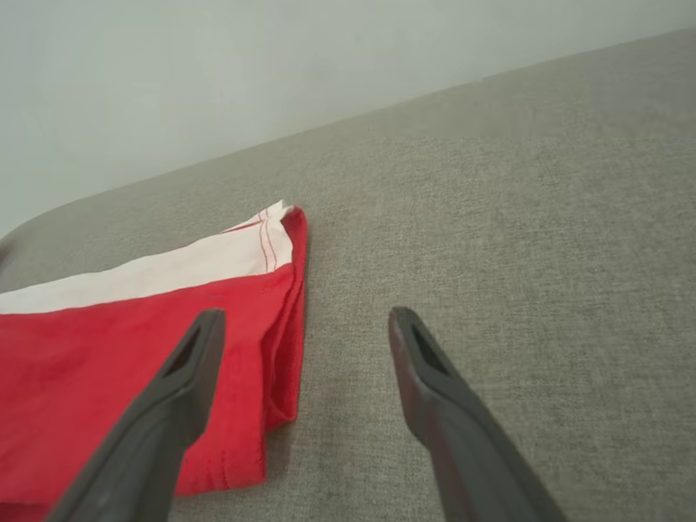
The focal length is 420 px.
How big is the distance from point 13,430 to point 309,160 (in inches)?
9.49

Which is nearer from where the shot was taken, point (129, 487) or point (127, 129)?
point (129, 487)

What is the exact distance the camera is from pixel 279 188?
0.293m

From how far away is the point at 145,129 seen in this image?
0.588 metres

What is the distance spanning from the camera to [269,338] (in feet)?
0.566

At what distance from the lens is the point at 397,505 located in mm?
129

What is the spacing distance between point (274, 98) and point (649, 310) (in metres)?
0.481

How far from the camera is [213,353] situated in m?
0.093

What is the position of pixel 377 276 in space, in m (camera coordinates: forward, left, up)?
(0.196, -0.014, -0.008)

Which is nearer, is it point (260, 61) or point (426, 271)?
point (426, 271)

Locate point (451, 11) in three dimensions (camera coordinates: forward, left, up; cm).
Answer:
(43.2, -10.5, 25.3)

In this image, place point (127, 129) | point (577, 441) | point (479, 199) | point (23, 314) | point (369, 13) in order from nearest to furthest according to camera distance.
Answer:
point (577, 441) → point (479, 199) → point (23, 314) → point (369, 13) → point (127, 129)

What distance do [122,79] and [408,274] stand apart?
54.1 centimetres

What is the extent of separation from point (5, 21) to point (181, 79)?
251 millimetres

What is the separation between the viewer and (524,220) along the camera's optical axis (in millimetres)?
192

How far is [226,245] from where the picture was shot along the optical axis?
0.230 meters

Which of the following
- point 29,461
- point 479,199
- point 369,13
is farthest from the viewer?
point 369,13

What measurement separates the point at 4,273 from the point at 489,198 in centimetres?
44.4

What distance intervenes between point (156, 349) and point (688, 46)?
35.7 centimetres

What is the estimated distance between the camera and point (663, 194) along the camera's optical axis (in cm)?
17.8

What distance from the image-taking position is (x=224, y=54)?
496mm

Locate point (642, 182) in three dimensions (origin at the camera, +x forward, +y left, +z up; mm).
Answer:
(186, -127, 34)

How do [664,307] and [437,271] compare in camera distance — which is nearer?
[664,307]
